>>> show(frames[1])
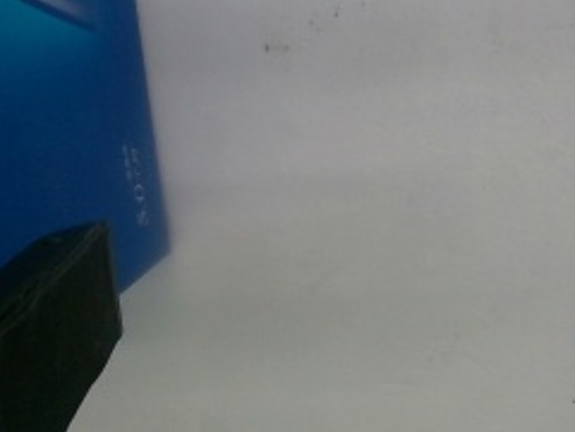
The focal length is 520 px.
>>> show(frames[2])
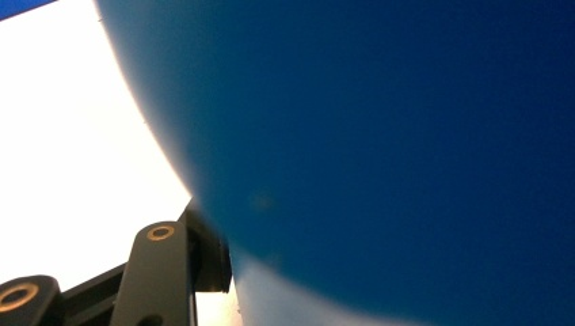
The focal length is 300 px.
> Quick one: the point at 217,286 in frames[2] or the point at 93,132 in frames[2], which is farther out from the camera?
The point at 93,132 in frames[2], it's more distant.
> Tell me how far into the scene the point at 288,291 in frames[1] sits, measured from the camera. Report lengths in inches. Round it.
Close to 10 in.
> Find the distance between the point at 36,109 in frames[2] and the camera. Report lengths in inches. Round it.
9 in.
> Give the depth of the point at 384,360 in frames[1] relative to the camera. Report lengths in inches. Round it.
10 in from the camera.
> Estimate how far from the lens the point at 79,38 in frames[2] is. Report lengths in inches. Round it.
Somewhere near 11 in.
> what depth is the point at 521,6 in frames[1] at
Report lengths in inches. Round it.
Depth: 8 in.
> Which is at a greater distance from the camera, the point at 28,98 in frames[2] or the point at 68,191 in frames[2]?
It would be the point at 28,98 in frames[2].
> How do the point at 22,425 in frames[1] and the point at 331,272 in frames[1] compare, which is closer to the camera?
Pretty sure it's the point at 22,425 in frames[1].
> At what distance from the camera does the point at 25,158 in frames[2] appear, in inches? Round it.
Estimated at 8 in.
